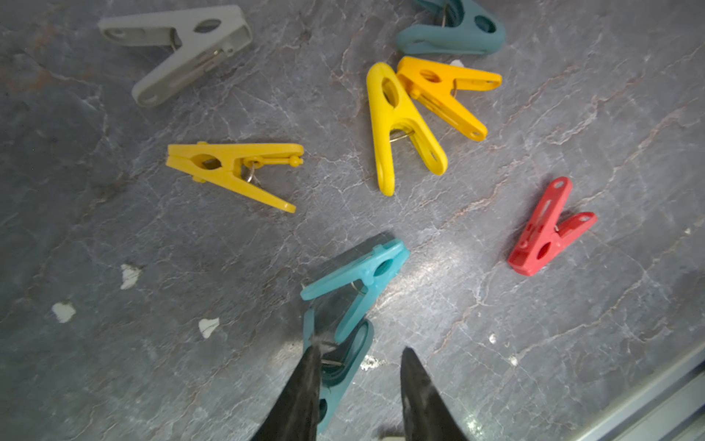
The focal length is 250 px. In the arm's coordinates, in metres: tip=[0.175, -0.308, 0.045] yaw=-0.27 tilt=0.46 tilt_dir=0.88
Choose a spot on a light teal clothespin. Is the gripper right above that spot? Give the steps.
Light teal clothespin: at (336, 375)
Going straight down, the gripper lands at: (347, 326)
Offset right in the image ≈ -0.006 m
Offset up in the image ≈ -0.024 m
Image right, in the arm's axes = (cos(yaw), sin(yaw)) = (cos(-0.27), sin(-0.27)) = (0.964, -0.267)
Image up, in the arm's axes = (-sin(yaw), cos(yaw)) = (0.267, 0.964)
Move = offset right × image right + offset up × image up = -0.006 × (0.964, -0.267) + (-0.024) × (0.267, 0.964) = (-0.012, -0.022) m
New position = tip + move = (0.175, -0.308) + (-0.012, -0.022) = (0.163, -0.330) m
Distance to move = √((-0.012)² + (-0.022)²) = 0.025 m
Lined up (within 0.02 m)? 0.025 ≥ 0.02, so no
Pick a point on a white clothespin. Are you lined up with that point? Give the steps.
White clothespin: at (206, 34)
Going straight down, the gripper lands at: (347, 326)
Offset right in the image ≈ -0.058 m
Offset up in the image ≈ 0.121 m
Image right, in the arm's axes = (cos(yaw), sin(yaw)) = (cos(-0.27), sin(-0.27)) = (0.964, -0.267)
Image up, in the arm's axes = (-sin(yaw), cos(yaw)) = (0.267, 0.964)
Move = offset right × image right + offset up × image up = -0.058 × (0.964, -0.267) + 0.121 × (0.267, 0.964) = (-0.024, 0.132) m
New position = tip + move = (0.175, -0.308) + (-0.024, 0.132) = (0.151, -0.176) m
Distance to move = √((-0.024)² + 0.132²) = 0.134 m
Lined up (within 0.02 m)? 0.134 ≥ 0.02, so no
